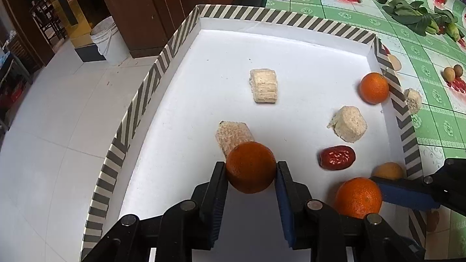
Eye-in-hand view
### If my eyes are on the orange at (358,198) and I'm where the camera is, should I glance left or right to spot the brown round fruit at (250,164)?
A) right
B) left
B

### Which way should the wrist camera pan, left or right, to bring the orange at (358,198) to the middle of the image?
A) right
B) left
A

